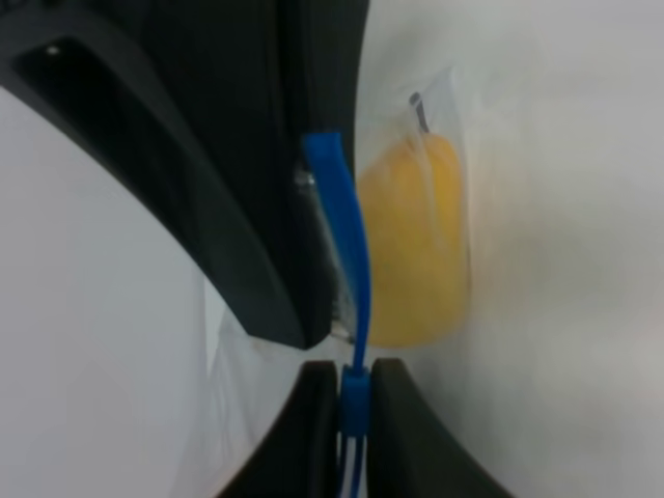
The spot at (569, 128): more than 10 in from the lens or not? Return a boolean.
False
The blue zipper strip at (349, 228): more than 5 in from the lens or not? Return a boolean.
False
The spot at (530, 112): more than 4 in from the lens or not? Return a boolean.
True
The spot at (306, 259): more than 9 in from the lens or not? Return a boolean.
False
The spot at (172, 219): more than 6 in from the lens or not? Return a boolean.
False
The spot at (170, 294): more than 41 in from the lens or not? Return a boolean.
False
